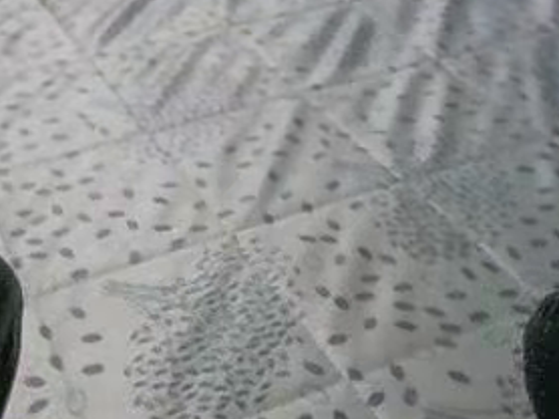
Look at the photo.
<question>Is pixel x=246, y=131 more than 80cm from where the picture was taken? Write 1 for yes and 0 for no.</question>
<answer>0</answer>
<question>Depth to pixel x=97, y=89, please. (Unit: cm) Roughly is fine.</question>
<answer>49</answer>
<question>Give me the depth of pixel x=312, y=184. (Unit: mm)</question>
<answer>413</answer>
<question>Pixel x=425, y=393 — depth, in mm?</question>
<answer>310</answer>
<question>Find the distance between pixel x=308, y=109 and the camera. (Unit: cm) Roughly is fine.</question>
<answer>47</answer>
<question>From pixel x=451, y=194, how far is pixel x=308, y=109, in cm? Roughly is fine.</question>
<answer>10</answer>
